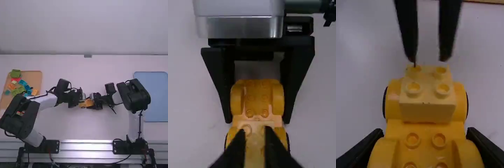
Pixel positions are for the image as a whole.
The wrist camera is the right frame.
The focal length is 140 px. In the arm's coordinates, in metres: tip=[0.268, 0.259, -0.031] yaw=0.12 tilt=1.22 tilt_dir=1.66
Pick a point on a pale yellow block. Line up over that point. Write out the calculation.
Pale yellow block: pixel (427, 111)
Where the gripper would land: (426, 136)
Error right in the picture ≈ 0.000 m
Error up in the picture ≈ 0.005 m
Picture right, in the arm's axes = (cos(yaw), sin(yaw)) = (cos(0.12), sin(0.12)) = (0.993, 0.120)
Picture up, in the arm's axes = (-sin(yaw), cos(yaw)) = (-0.120, 0.993)
Move = error right × picture right + error up × picture up = 0.000 × (0.993, 0.120) + 0.005 × (-0.120, 0.993) = (-0.001, 0.005) m
New position = tip + move = (0.268, 0.259) + (-0.001, 0.005) = (0.267, 0.264) m
Distance to move = √((-0.001)² + 0.005²) = 0.005 m
Lined up before the move (within 0.02 m)? 0.005 < 0.02, so yes
